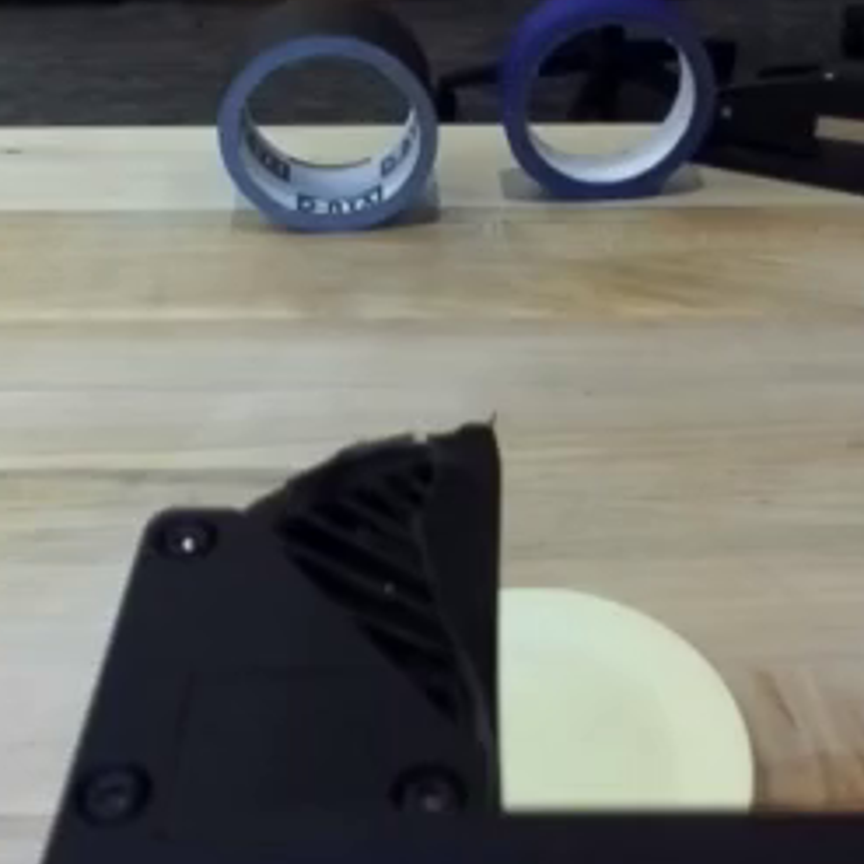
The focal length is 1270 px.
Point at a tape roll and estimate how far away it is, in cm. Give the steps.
Pixel: (313, 194)
Endpoints: (327, 1), (327, 229)
Apparent span = 229 - 1 = 228 px
Real span: about 9.9 cm
Distance = focal length * real span / apparent span = 1270 * 9.9 / 228 = 55.1 cm
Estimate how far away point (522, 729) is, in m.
0.35
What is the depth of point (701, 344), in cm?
50.2
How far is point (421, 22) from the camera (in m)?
2.78
